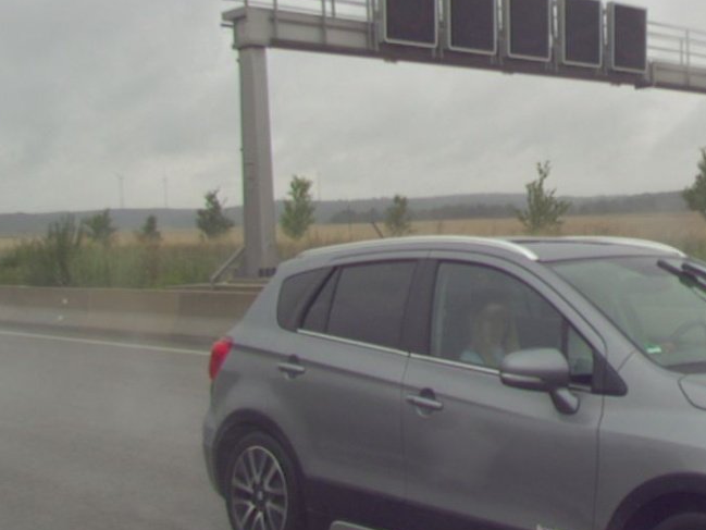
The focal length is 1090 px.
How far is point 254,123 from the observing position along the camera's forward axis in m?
19.9

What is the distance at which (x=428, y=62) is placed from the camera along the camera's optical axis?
21.6 m

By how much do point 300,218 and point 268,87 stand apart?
44.3m

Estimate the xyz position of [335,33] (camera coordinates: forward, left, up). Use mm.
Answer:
(20980, 273, 4298)

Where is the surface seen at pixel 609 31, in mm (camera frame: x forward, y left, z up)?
(25561, -6195, 5525)

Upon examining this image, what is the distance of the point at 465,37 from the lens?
22.5 metres

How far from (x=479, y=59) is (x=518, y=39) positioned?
189 centimetres

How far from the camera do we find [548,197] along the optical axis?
4850 cm

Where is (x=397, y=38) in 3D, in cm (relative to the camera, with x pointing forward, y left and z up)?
(2164, -91, 436)

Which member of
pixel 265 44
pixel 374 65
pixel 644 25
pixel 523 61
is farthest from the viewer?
pixel 644 25

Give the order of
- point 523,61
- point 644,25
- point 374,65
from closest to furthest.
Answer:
point 374,65 < point 523,61 < point 644,25

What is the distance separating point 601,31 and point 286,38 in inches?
344

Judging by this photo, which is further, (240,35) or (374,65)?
(374,65)

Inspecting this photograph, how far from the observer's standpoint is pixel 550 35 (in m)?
24.1

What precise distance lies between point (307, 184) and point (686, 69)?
3866 centimetres

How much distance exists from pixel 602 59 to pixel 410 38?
5.82 m

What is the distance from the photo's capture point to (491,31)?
2277 cm

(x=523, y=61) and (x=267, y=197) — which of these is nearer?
(x=267, y=197)

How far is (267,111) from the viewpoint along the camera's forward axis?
20.0 metres

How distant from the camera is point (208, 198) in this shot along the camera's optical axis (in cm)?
7277

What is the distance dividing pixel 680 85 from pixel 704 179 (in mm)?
14862

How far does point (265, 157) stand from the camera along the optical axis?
781 inches

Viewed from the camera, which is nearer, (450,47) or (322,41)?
(322,41)
